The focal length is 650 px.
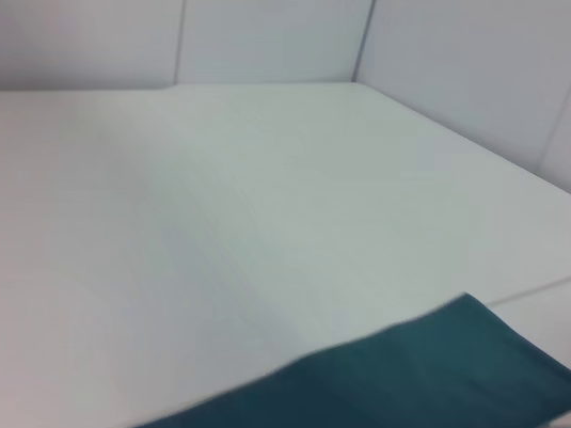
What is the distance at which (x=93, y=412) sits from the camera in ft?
1.310

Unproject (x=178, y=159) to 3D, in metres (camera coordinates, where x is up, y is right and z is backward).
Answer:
(0.064, -0.124, -0.753)

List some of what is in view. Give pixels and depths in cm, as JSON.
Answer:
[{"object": "blue shirt", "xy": [371, 403], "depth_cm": 45.9}]

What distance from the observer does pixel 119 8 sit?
2.872 ft

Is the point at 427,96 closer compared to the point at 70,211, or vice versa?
the point at 70,211

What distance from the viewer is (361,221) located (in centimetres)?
71.5

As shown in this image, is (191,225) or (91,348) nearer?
(91,348)

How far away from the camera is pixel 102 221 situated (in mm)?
597

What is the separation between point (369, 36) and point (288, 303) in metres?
0.743

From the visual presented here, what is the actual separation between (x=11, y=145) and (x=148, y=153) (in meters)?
0.148

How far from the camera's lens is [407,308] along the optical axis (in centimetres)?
58.2

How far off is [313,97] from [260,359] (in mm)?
666

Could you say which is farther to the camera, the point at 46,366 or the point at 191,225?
the point at 191,225

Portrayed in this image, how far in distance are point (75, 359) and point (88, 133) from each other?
0.389 m

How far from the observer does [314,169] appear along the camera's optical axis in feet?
2.676

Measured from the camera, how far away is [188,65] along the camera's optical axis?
97.7 centimetres

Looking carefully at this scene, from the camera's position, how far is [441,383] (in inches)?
19.58

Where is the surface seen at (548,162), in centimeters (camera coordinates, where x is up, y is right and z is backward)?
(7.4, 37.7, -96.6)
